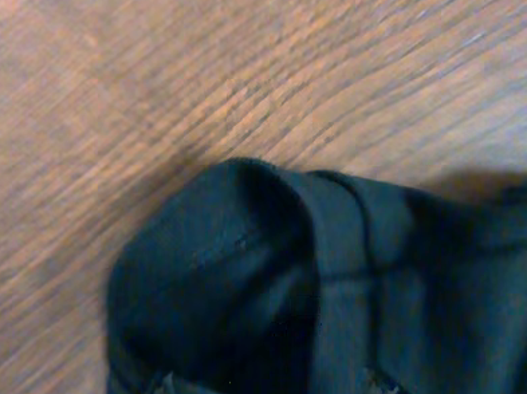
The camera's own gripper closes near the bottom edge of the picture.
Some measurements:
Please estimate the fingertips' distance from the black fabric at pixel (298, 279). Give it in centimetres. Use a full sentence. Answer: The distance from the fingertips to the black fabric at pixel (298, 279) is 3.2 centimeters.
